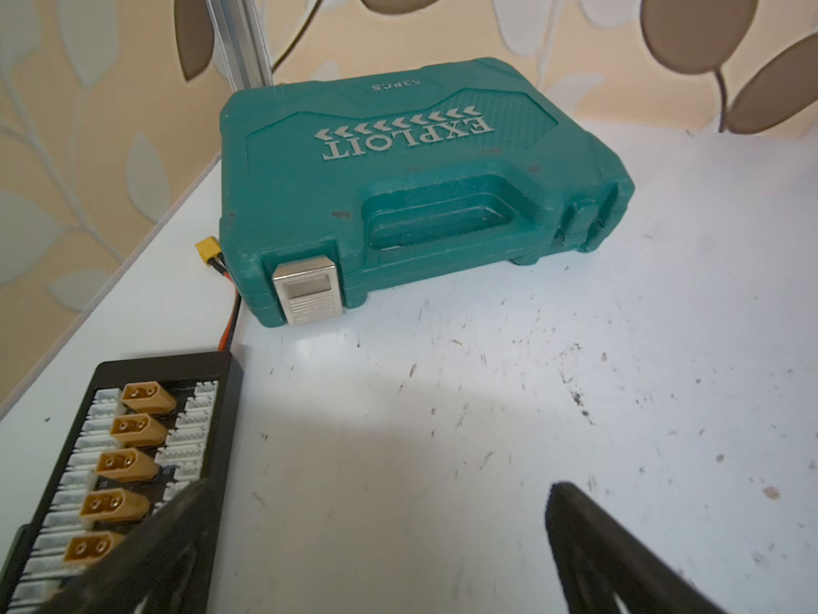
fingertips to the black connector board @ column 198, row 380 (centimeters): 11.7
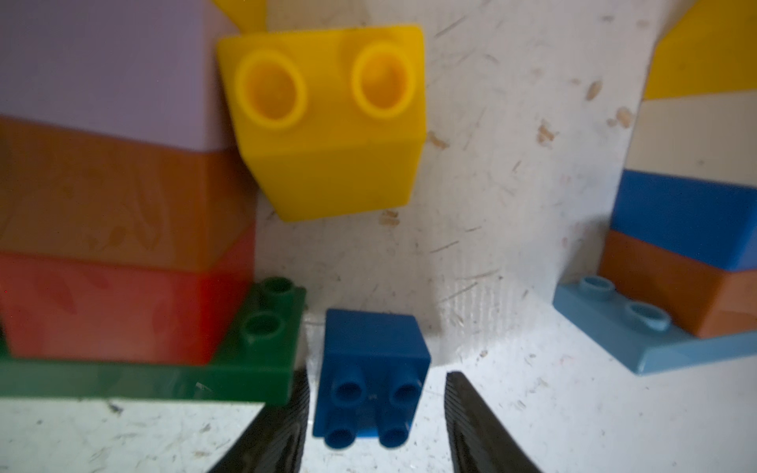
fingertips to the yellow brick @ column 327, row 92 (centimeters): 9.0
